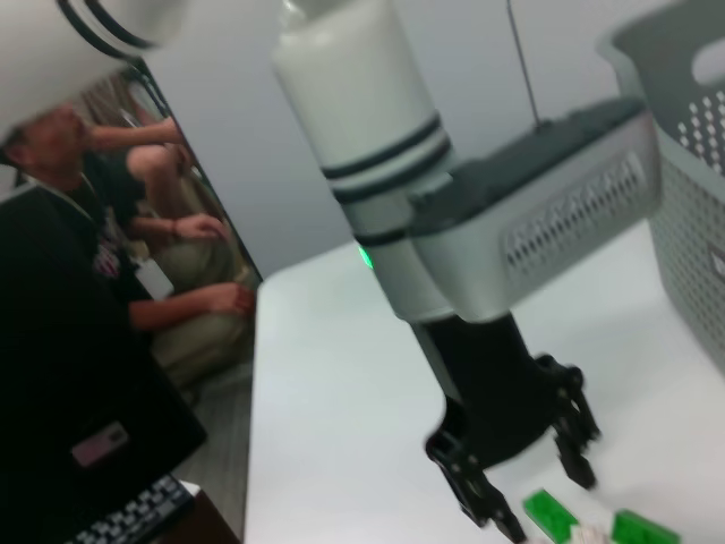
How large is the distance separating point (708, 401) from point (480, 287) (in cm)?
23.1

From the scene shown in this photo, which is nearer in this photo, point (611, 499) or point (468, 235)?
point (468, 235)

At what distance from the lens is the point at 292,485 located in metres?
0.477

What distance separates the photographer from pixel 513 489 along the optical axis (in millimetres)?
406

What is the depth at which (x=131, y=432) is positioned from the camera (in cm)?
68.7

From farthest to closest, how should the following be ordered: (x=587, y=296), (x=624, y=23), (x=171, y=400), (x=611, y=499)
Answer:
(x=171, y=400) > (x=587, y=296) > (x=624, y=23) > (x=611, y=499)

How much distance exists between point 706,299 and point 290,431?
30.2 cm

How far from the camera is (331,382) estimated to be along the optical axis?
1.813 ft

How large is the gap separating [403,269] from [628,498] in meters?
0.197

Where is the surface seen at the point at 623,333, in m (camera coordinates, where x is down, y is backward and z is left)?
(0.039, -0.474, -0.174)

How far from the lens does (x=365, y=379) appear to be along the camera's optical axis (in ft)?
1.772

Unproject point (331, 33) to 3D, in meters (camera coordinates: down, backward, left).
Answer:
(-0.090, -0.255, 0.014)

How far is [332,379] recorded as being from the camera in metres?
0.556

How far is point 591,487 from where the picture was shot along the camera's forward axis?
38.7cm

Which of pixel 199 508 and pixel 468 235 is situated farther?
pixel 199 508

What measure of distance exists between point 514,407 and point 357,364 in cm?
24.9

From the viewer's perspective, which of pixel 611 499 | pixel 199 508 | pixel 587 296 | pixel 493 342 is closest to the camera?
pixel 493 342

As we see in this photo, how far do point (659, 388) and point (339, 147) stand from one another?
27.2 cm

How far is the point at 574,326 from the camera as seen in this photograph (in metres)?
0.498

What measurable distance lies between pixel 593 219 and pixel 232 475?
1.515 m

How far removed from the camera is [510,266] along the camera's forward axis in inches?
9.78

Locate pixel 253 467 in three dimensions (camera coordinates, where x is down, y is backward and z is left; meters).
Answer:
(0.141, -0.509, 0.086)

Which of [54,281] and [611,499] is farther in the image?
[54,281]
